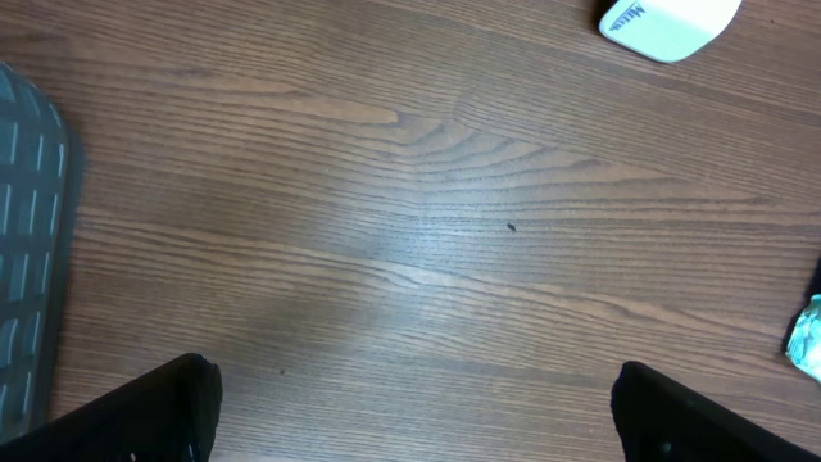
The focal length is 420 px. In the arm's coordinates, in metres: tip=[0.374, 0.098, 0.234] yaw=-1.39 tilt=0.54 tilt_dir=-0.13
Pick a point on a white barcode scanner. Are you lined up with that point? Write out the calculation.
White barcode scanner: at (662, 27)
Going straight down, the gripper lands at: (355, 290)
Offset right in the picture: about 0.247 m
Offset up in the picture: about 0.219 m
Picture right, in the arm's axes = (cos(yaw), sin(yaw)) = (cos(-1.39), sin(-1.39)) = (0.180, -0.984)
Picture up, in the arm's axes = (-sin(yaw), cos(yaw)) = (0.984, 0.180)
Move = offset right * picture right + offset up * picture up = 0.247 * (0.180, -0.984) + 0.219 * (0.984, 0.180) = (0.260, -0.204) m
Target = tip + move = (0.374, 0.098) + (0.260, -0.204) = (0.634, -0.106) m
Length of the move = sqrt(0.260^2 + (-0.204)^2) = 0.330 m
Lined up (within 0.02 m)? 0.330 >= 0.02, so no
